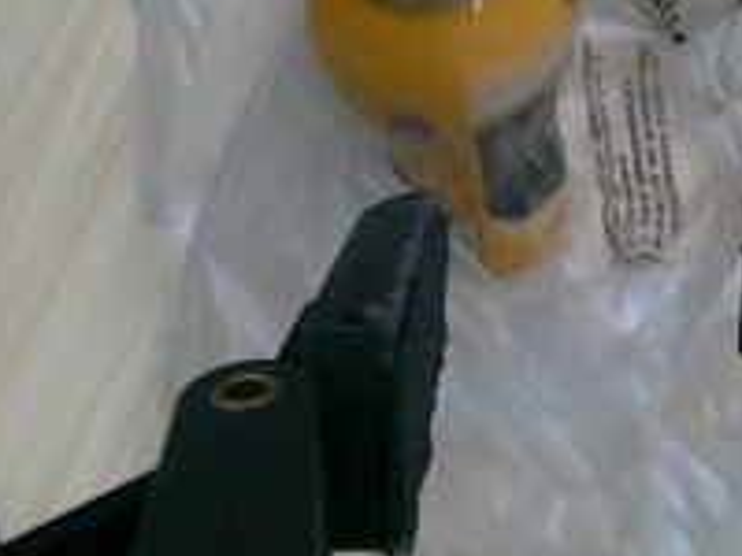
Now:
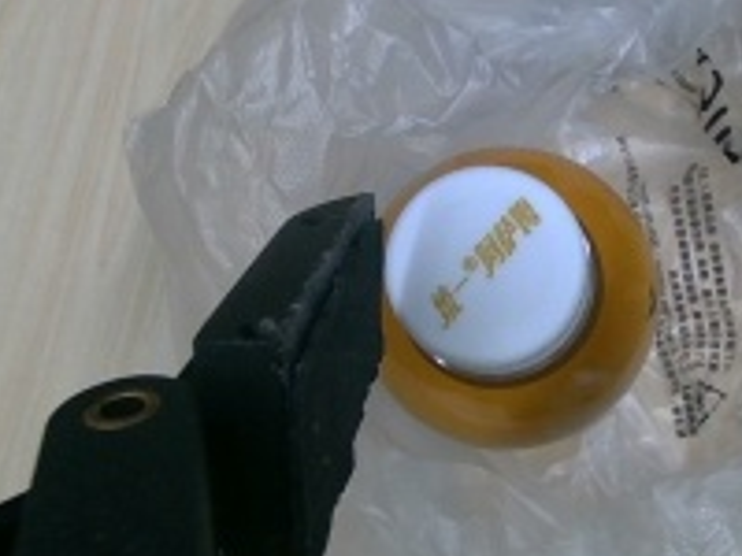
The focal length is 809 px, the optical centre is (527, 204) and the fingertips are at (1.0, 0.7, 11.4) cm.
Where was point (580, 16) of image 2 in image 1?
out of view
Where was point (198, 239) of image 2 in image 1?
[173, 0]
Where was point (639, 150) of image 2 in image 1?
[595, 32]
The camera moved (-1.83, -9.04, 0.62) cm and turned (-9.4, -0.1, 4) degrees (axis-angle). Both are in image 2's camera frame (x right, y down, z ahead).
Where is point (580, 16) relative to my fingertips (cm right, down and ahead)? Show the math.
Same point in image 1: out of view, so can't triangulate
Estimated depth ~ 22.6 cm
Right of the camera = (x - centre x) * depth / focal length = (580 - 527) * 22.6 / 809 = 1.5 cm
Down from the camera = (y - centre y) * depth / focal length = (16 - 204) * 22.6 / 809 = -5.3 cm
From the fingertips = (right, down, depth) - fingertips = (1.5, -5.3, 22.6) - (1.0, 0.7, 11.4) = (0.5, -6.0, 11.2) cm
Would closing now pinch that exact spot? no
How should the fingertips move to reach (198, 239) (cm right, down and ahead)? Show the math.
Same point in image 1: (173, 0)
Lens distortion: small
Without the rotation = (173, 0) rotated by (9.4, 0.1, -4) degrees = (136, -121)
Shift in y = -121 - 239 = -360 px
Pixels from centre = -121 - 204 = -325 px
Depth = (focal length * move down - pixels from centre * move ahead) / shift = (809 * (-9.04) - (-325) * 0.62) / (-360) = (-7313.36 - (-201.5)) / (-360) = -7111.86 / (-360) = 19.8 cm
Right of the camera = (x - centre x) * depth / focal length = (198 - 527) * 19.8 / 809 = -8.1 cm
Down from the camera = (y - centre y) * depth / focal length = (239 - 204) * 19.8 / 809 = 0.9 cm
From the fingertips = (right, down, depth) - fingertips = (-8.1, 0.9, 19.8) - (1.0, 0.7, 11.4) = (-9.1, 0.2, 8.4) cm
Would closing now pinch that exact spot? no
